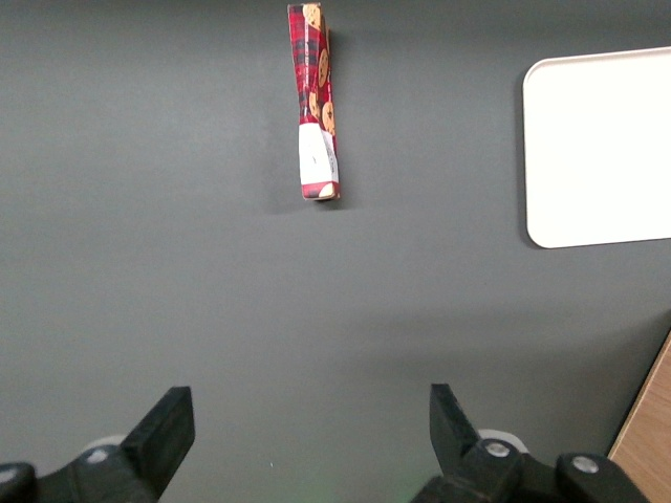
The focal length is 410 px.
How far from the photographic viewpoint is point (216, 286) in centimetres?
62.6

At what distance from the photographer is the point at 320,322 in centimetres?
63.0

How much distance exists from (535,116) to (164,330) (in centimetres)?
64.3

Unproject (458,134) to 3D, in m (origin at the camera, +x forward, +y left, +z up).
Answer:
(0.589, -0.175, 0.178)

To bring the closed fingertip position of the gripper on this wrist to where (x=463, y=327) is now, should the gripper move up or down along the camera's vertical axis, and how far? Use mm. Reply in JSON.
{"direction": "down", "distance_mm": 57}

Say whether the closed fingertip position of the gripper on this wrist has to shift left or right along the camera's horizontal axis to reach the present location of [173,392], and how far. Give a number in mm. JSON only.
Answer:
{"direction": "left", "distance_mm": 45}

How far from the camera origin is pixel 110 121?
1.954 ft

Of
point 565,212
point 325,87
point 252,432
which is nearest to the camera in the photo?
point 325,87

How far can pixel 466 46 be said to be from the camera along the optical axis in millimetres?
573

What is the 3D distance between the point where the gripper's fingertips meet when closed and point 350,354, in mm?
485

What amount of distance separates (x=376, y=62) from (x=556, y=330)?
0.485 metres

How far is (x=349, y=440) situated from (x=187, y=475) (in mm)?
277

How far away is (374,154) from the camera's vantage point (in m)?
0.596

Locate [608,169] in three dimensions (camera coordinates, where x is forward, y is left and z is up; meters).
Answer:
(0.589, -0.394, 0.128)

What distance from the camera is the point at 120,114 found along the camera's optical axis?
594 millimetres

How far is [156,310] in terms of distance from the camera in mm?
633

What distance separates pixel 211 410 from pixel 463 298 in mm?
439

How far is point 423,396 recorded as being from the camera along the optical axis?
0.644 m

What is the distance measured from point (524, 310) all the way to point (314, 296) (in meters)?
0.325

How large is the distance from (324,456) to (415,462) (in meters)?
0.149

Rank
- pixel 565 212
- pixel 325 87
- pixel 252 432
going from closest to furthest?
pixel 325 87, pixel 565 212, pixel 252 432

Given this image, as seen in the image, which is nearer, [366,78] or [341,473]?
[366,78]

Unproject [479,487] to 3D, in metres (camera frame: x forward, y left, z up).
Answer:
(0.085, -0.030, -0.049)

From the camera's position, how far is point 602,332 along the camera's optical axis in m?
0.625

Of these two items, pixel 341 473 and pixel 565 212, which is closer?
pixel 565 212

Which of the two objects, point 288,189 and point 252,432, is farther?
point 252,432

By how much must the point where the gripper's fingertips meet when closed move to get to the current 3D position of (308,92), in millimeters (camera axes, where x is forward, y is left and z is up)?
(346, 25, 259)
